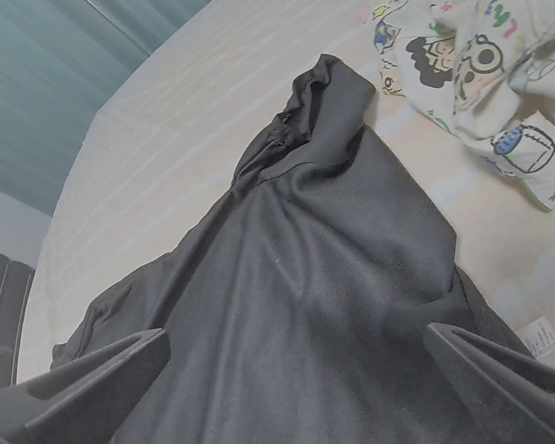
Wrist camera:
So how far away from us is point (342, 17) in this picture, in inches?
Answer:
Approximately 12 inches
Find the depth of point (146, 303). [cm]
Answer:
Approximately 28 centimeters
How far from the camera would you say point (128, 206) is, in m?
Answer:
Approximately 0.42 meters
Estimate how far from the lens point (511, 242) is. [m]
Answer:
Approximately 0.13 meters
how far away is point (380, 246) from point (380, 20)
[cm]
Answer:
Approximately 22 centimeters
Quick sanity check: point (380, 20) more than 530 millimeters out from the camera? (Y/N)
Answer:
N
